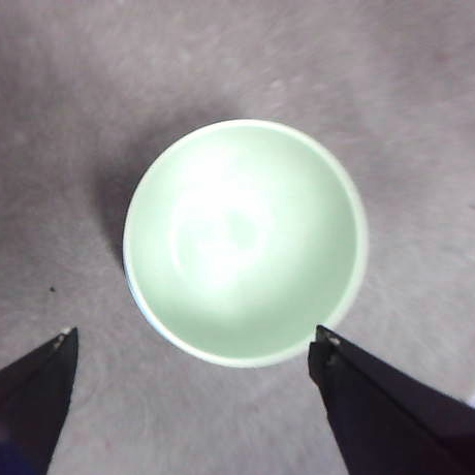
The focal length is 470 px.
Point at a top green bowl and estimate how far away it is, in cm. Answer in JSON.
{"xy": [245, 243], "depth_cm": 34.6}
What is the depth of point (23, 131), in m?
0.331
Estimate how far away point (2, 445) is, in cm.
9.0
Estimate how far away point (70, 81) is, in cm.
34.4
